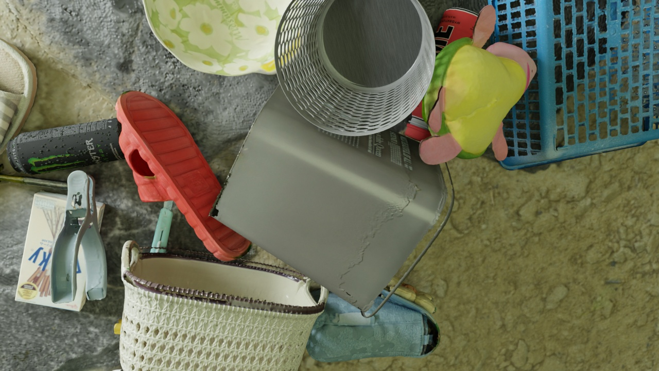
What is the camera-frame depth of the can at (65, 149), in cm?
58.6
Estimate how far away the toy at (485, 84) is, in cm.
56.5
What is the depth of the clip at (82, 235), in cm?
59.0
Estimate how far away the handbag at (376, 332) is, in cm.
67.5
